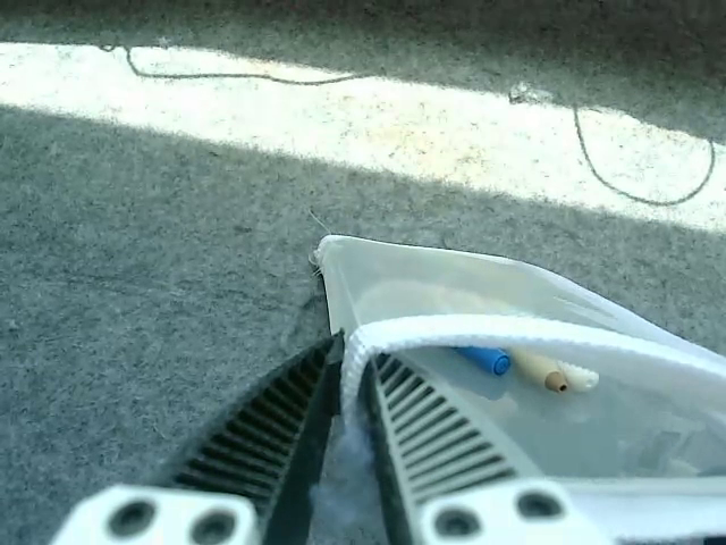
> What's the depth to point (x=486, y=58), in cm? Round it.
approximately 37 cm
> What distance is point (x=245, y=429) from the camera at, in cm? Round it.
approximately 10 cm
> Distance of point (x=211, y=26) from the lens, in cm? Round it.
approximately 36 cm
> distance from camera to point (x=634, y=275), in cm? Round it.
approximately 32 cm
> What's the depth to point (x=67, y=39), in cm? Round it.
approximately 35 cm
